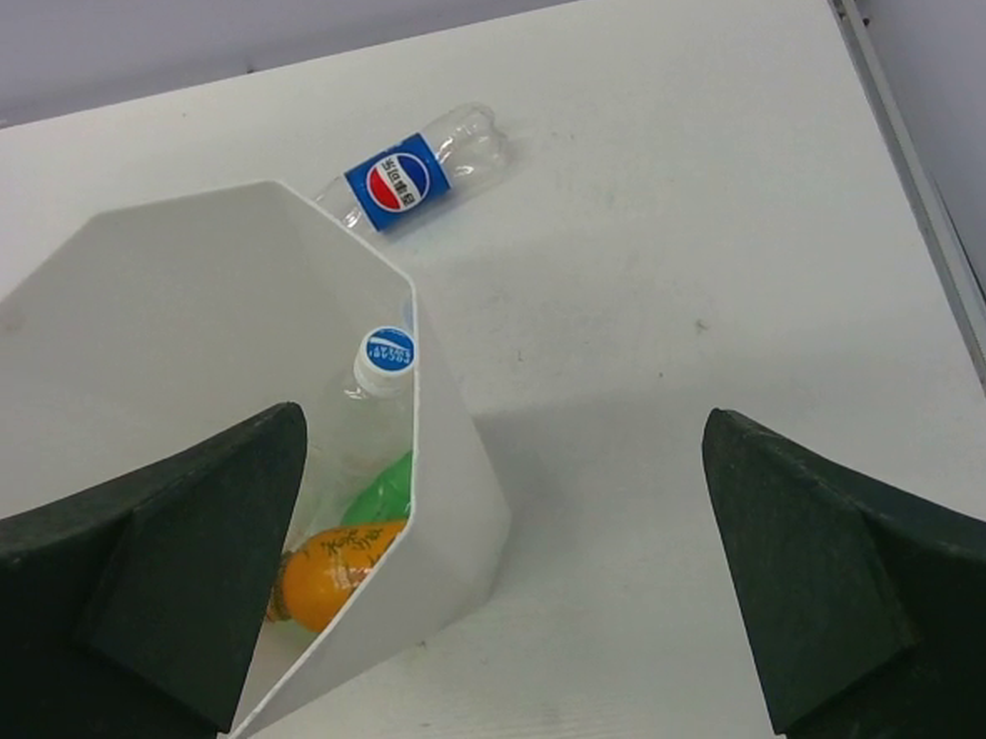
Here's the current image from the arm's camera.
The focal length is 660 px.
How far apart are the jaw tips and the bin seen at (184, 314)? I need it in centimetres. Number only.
25
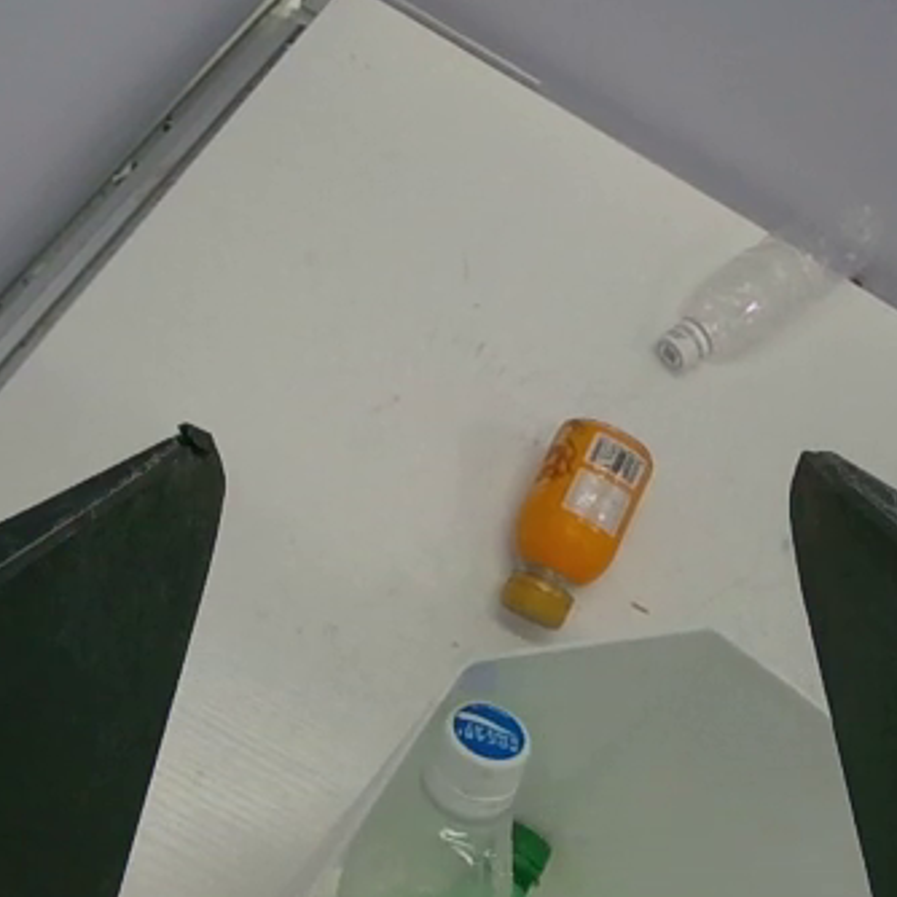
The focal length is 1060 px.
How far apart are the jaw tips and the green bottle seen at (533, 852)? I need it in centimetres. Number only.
43
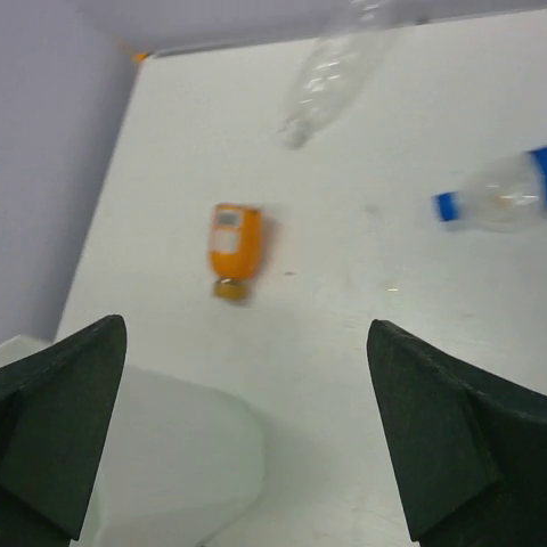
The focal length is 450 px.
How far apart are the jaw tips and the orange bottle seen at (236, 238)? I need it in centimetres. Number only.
41
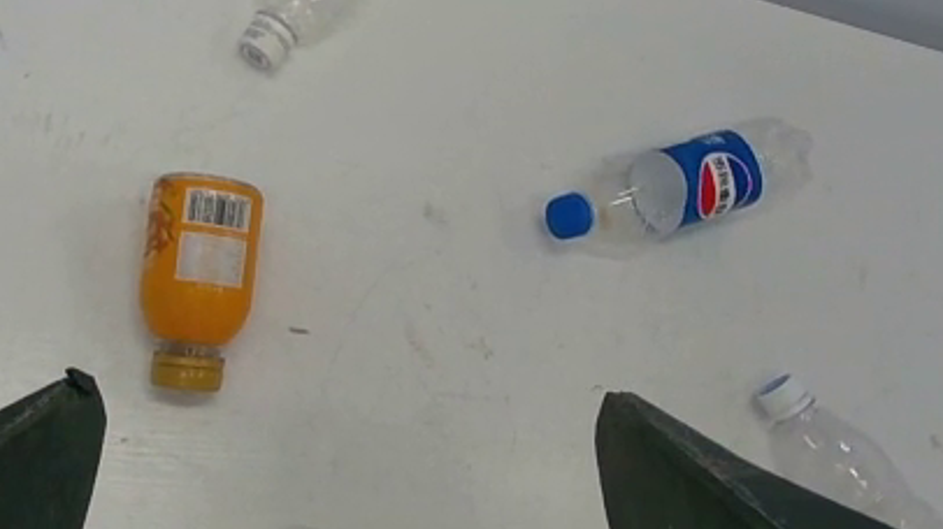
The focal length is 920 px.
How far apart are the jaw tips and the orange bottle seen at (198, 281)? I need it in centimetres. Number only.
35
